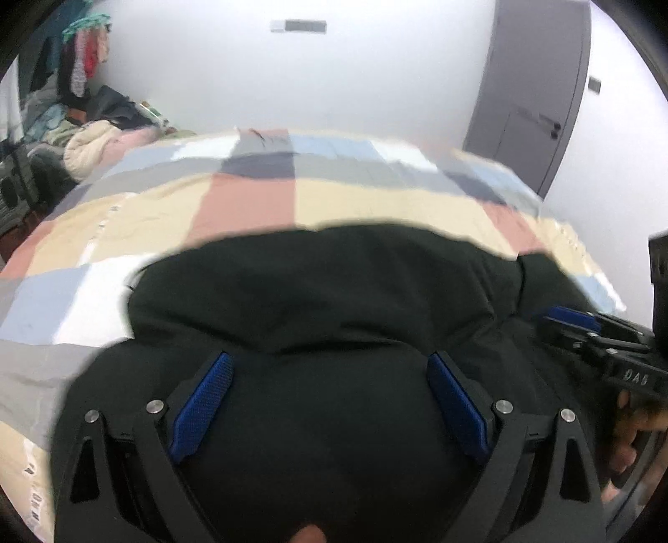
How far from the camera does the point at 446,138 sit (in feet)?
5.342

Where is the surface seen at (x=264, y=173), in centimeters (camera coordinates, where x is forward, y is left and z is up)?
(51.6, 14.0, 23.2)

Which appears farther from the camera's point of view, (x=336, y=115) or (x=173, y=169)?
(x=336, y=115)

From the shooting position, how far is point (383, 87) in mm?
1336

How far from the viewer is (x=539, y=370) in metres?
0.122

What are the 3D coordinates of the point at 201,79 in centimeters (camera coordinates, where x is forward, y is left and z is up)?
(111.2, 81.6, 127.7)

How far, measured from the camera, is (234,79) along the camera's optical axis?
1171 millimetres

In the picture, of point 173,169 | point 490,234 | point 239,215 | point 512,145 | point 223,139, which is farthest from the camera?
point 512,145

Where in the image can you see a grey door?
(539, 92)

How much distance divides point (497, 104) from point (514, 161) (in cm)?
47.7

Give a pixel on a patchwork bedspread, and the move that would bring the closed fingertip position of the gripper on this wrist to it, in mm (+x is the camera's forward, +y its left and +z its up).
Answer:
[251, 201], offset (304, 141, 177)

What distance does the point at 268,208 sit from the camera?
0.424 metres

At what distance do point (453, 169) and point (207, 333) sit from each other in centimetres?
80.2

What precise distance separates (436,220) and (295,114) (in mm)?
1444

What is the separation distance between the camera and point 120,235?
0.337 meters

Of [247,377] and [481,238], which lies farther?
[481,238]

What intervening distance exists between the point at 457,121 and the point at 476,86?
36.6 cm

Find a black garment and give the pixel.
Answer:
[334,301]

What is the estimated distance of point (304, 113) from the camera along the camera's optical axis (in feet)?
4.723

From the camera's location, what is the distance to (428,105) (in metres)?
1.429
